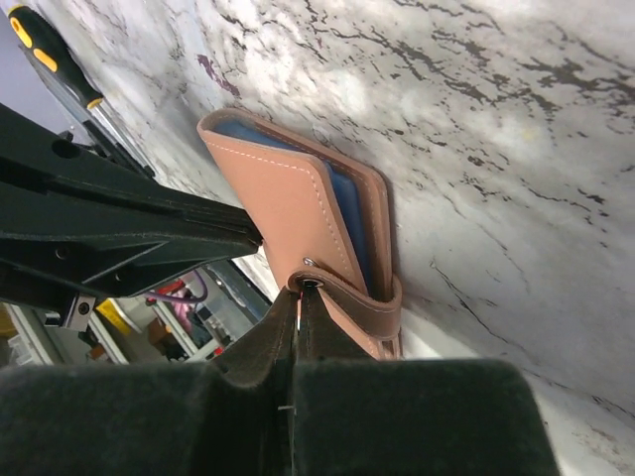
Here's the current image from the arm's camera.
Centering the tool tip on the card holder seen at column 283, row 183 calls for a sideways translation of 0.5 centimeters left.
The fingertips would come level with the card holder seen at column 283, row 183 after a forward move of 0.6 centimeters.
